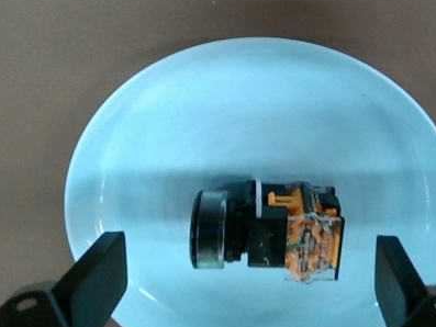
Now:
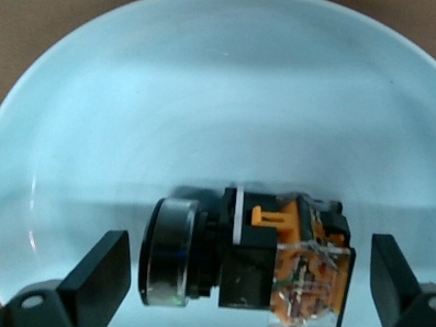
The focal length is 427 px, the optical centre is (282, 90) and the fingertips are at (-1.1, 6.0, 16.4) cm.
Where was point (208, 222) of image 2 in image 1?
[236, 206]
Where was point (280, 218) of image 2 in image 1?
[289, 200]
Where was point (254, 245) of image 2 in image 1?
[272, 218]
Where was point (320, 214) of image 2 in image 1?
[318, 196]
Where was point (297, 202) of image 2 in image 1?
[300, 188]
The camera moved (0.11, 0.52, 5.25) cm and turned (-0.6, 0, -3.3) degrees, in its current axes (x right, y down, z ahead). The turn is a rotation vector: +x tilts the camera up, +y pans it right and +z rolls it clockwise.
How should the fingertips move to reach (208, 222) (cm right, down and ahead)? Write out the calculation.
Same point in image 1: (236, 206)
Lens distortion: small
Corrected for the turn = (236, 206) rotated by (0.6, 0, 3.3) degrees = (230, 198)
Disparity in y = 198 - 222 = -24 px
Pixels from centre = 198 - 90 = 108 px
Depth = (focal length · move down - pixels from centre · move ahead) / disparity = (427 · 0.52 - 108 · 5.25) / (-24) = (222.04 - 567) / (-24) = -344.96 / (-24) = 14.4 cm
Right of the camera = (x - centre x) · depth / focal length = (208 - 282) · 14.4 / 427 = -2.5 cm
Down from the camera = (y - centre y) · depth / focal length = (222 - 90) · 14.4 / 427 = 4.5 cm
Offset = (right, down, depth) - fingertips = (-2.5, 4.5, 14.4) - (-1.1, 6.0, 16.4) = (-1.4, -1.5, -2.0) cm
If I closed now, would that point be between the fingertips? maybe
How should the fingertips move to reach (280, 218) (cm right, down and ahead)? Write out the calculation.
Same point in image 1: (289, 200)
Lens distortion: small
Corrected for the turn = (289, 200) rotated by (0.6, 0, 3.3) degrees = (283, 195)
Disparity in y = 195 - 218 = -23 px
Pixels from centre = 195 - 90 = 105 px
Depth = (focal length · move down - pixels from centre · move ahead) / disparity = (427 · 0.52 - 105 · 5.25) / (-23) = (222.04 - 551.25) / (-23) = -329.21 / (-23) = 14.3 cm
Right of the camera = (x - centre x) · depth / focal length = (280 - 282) · 14.3 / 427 = -0.1 cm
Down from the camera = (y - centre y) · depth / focal length = (218 - 90) · 14.3 / 427 = 4.3 cm
Offset = (right, down, depth) - fingertips = (-0.1, 4.3, 14.3) - (-1.1, 6.0, 16.4) = (1.0, -1.7, -2.1) cm
If I closed now, would that point be between the fingertips? no
